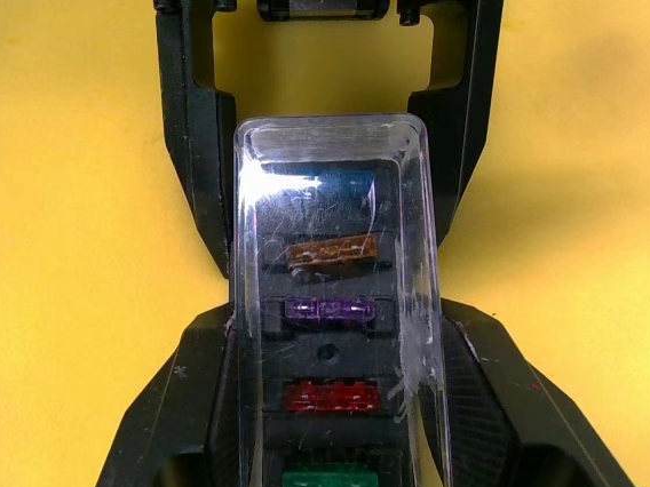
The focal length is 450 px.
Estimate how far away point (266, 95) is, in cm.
13.3
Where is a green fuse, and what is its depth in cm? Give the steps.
Position in the image: (329, 480)
Endpoints: (283, 481), (378, 481)
Size in pixels = 378 - 283 = 95 px
Physical size ≈ 1.7 cm
Depth = focal length · physical size / size in pixels = 450 · 1.7 / 95 = 8.1 cm
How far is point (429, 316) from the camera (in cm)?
8.6
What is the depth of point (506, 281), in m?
0.13
